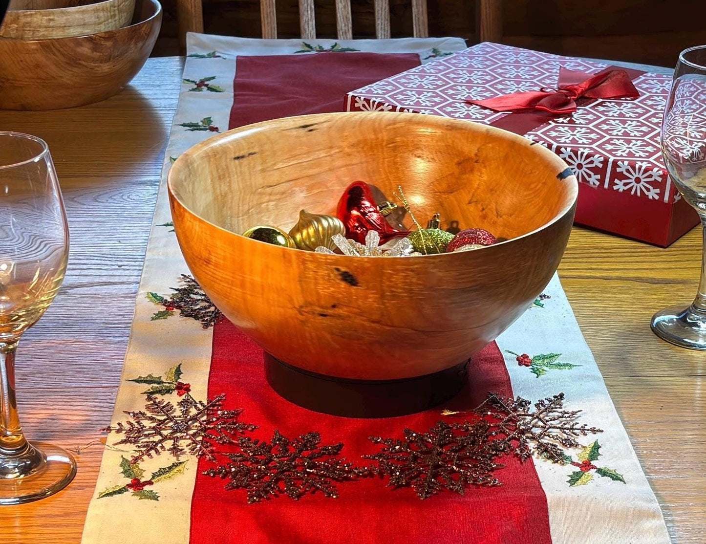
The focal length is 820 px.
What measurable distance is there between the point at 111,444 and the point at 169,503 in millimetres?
76

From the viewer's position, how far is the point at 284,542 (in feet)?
1.55

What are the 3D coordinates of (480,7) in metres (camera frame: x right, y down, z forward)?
(0.24, -0.50, 1.56)

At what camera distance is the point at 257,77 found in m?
1.30

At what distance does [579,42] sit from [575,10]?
0.35 ft

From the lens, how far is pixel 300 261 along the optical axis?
1.54 feet

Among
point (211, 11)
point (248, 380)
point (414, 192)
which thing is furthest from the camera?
point (211, 11)

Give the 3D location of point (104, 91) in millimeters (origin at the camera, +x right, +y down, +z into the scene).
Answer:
(-368, -267, 1218)

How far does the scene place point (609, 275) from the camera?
31.2 inches

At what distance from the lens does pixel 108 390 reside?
61cm

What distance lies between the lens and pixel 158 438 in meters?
0.55

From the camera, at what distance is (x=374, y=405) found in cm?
57

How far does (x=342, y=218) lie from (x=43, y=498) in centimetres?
33

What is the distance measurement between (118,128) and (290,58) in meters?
0.37

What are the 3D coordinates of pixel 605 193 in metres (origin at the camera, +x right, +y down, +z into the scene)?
(0.27, -0.08, 0.86)

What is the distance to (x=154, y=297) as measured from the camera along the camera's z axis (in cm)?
73

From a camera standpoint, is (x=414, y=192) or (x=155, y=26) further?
(x=155, y=26)

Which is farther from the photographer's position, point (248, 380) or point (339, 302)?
point (248, 380)

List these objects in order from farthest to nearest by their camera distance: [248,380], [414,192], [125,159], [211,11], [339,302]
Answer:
[211,11]
[125,159]
[414,192]
[248,380]
[339,302]

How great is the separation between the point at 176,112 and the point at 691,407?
84 centimetres

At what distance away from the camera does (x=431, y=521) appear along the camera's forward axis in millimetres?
486

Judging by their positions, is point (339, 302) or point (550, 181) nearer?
point (339, 302)

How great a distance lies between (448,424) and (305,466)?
106 mm
